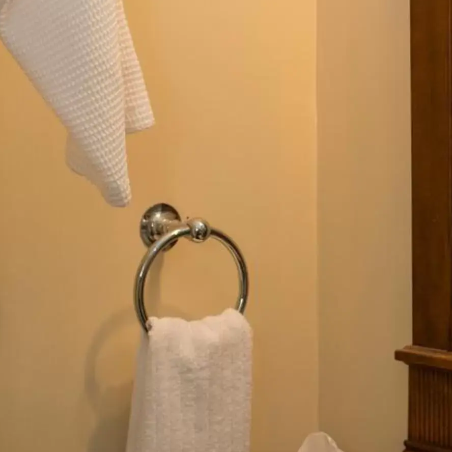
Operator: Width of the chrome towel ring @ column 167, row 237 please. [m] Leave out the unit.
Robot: 0.130
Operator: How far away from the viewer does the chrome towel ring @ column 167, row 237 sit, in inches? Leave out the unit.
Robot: 81.1
